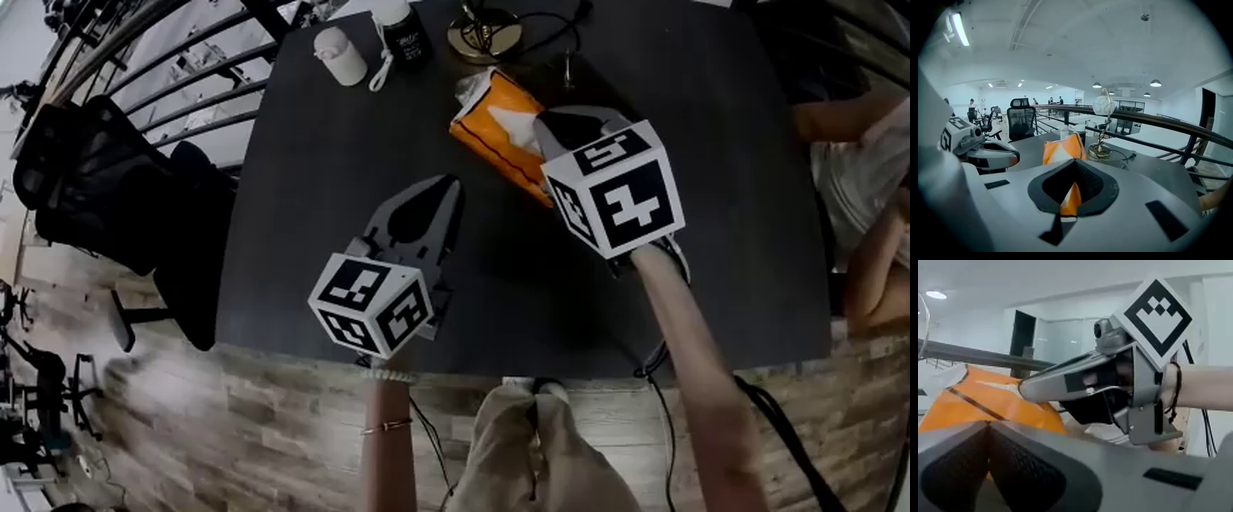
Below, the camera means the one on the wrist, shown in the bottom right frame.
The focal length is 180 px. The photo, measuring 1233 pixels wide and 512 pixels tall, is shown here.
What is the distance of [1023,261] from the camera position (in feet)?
9.215

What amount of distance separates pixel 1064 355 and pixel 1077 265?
8.558 feet

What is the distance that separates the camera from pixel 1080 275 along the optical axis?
2.451m

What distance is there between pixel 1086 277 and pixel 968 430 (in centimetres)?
283.9

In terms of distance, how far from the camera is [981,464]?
3.97 inches

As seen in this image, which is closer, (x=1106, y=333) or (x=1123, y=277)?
(x=1106, y=333)

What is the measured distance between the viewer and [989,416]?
164 mm

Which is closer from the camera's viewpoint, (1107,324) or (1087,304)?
(1107,324)

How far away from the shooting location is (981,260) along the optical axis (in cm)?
291.8

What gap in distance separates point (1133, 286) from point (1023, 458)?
105.52 inches

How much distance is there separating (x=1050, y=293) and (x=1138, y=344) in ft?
9.774

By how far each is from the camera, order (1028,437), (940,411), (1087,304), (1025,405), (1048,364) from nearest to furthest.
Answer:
(1028,437) < (940,411) < (1025,405) < (1048,364) < (1087,304)

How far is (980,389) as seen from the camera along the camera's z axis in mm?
163

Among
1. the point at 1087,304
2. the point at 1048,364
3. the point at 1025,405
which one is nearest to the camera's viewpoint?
the point at 1025,405

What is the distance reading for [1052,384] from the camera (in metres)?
0.186

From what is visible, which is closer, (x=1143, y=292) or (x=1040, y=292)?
(x=1143, y=292)

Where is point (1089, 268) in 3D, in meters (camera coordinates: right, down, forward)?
(0.335, -1.678, 2.383)

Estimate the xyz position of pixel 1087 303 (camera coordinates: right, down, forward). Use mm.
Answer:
(409, -1946, 4208)

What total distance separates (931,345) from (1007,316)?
4086 mm

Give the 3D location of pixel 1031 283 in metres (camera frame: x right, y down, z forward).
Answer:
(-0.674, -1.854, 2.832)

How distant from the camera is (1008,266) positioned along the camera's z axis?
9.746 ft

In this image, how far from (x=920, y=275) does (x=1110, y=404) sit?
5437 mm

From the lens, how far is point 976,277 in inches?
133.53
